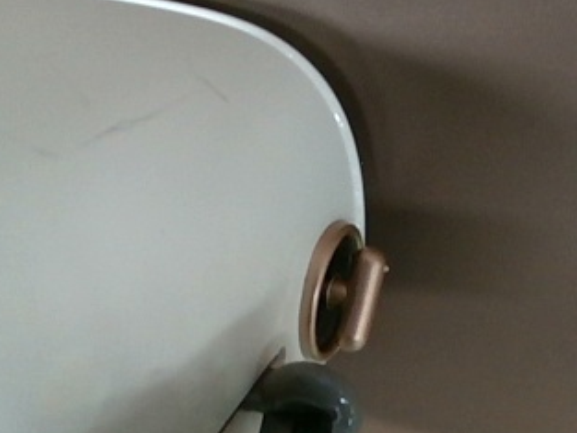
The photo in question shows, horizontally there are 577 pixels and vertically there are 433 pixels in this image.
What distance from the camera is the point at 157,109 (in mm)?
160

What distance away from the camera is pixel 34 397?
0.113 m

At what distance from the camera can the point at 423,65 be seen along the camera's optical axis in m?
0.201

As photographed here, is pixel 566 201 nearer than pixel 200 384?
No

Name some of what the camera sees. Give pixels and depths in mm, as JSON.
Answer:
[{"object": "button", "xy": [332, 295], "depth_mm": 196}]

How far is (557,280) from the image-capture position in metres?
0.216

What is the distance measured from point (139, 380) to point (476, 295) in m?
0.135

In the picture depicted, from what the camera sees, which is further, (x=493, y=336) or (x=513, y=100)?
(x=493, y=336)

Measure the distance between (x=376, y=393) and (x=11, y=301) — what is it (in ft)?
0.601

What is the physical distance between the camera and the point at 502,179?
0.208 metres

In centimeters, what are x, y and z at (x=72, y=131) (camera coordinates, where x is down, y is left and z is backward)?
(-1.7, 4.3, -14.6)

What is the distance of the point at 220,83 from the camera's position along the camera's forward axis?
0.176m

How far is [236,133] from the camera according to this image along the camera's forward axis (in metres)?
0.168

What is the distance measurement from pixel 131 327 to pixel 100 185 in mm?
28

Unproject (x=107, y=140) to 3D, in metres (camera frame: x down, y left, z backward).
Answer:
(-0.015, 0.036, -0.147)

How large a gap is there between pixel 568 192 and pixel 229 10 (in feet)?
0.381

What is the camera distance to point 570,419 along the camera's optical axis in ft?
0.785

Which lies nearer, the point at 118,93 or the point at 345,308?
the point at 118,93
